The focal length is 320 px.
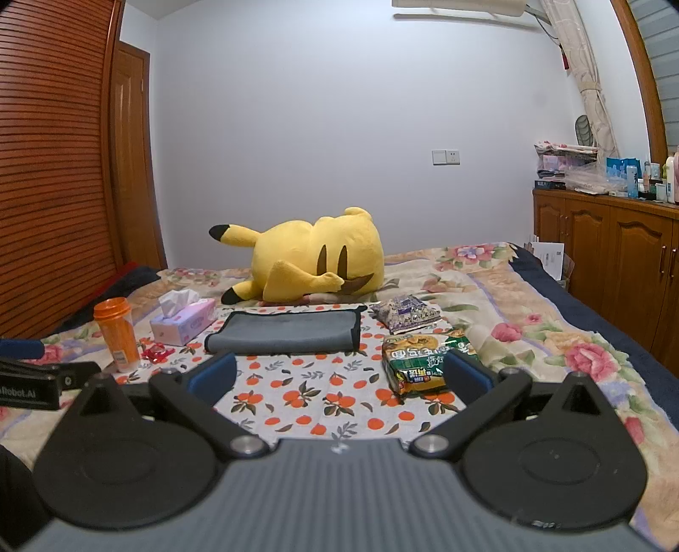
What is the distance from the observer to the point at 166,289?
1.002 meters

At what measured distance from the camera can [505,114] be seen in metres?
1.608

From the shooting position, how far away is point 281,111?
1.757 meters

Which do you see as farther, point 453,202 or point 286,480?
point 453,202

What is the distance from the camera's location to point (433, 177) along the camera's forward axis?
1.791 metres

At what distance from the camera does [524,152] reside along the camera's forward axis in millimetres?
1659

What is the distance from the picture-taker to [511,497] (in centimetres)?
3.7

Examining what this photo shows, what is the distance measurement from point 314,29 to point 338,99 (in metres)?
0.563

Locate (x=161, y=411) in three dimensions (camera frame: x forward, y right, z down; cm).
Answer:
(7.2, -5.0, 3.7)

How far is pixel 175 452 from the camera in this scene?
4.8cm

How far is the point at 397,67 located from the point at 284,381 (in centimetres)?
191.8

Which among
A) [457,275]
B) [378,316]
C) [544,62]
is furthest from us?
[544,62]

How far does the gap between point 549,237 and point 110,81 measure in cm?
240.7

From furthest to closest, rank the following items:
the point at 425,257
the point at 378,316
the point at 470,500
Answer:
the point at 425,257 → the point at 378,316 → the point at 470,500

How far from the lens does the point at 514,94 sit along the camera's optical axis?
1.553m

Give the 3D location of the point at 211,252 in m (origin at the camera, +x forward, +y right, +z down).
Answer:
(2.066, -0.910, -0.192)

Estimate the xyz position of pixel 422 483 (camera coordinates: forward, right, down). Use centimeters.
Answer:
(4.5, 1.4, 3.6)

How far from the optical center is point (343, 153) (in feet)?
5.923

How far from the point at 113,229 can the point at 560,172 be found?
224.2 centimetres

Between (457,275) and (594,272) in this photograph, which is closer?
(457,275)

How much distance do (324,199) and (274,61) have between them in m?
1.010

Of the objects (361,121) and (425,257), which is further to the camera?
(361,121)

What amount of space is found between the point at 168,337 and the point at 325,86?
5.693ft
